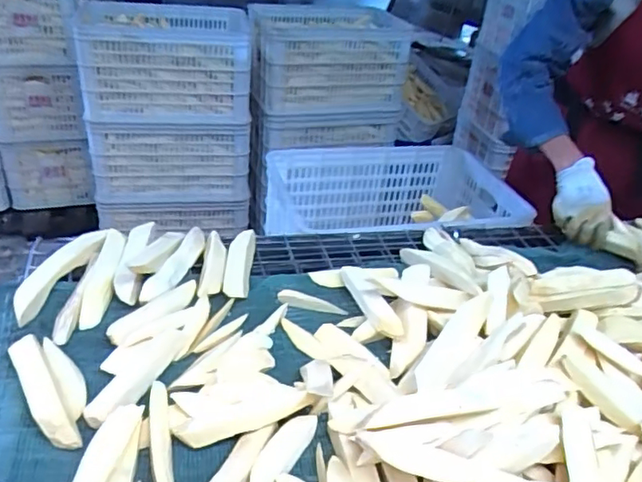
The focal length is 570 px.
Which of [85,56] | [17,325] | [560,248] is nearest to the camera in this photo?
[17,325]

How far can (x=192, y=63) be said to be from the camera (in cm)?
166.7

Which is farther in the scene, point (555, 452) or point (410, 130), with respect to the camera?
point (410, 130)

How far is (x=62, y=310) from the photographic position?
2.362 ft

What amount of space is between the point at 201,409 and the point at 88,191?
1827 mm

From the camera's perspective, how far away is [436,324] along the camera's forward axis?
759 millimetres

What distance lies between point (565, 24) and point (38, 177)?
6.229ft

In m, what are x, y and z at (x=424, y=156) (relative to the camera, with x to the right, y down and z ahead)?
(0.242, -0.198, 1.333)

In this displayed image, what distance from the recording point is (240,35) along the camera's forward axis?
1613 millimetres

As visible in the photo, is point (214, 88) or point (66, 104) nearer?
point (214, 88)

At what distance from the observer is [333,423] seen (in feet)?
2.049

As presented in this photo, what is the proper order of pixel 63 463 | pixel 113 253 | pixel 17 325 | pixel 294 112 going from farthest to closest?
pixel 294 112
pixel 113 253
pixel 17 325
pixel 63 463

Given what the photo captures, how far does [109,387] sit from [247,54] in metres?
1.220

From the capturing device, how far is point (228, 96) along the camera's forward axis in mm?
1741

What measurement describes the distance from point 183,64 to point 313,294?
1091 millimetres

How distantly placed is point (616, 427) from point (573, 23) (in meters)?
0.715

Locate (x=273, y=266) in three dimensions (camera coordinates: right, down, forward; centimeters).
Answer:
(-7.8, 4.2, 92.9)

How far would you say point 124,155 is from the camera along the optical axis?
5.934 ft

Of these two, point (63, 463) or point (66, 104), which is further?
point (66, 104)

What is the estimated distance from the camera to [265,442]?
0.611 metres

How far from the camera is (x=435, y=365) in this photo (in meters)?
0.718

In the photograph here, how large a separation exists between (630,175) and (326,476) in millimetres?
874

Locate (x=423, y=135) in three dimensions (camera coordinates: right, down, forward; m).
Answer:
(0.342, -0.351, 1.899)
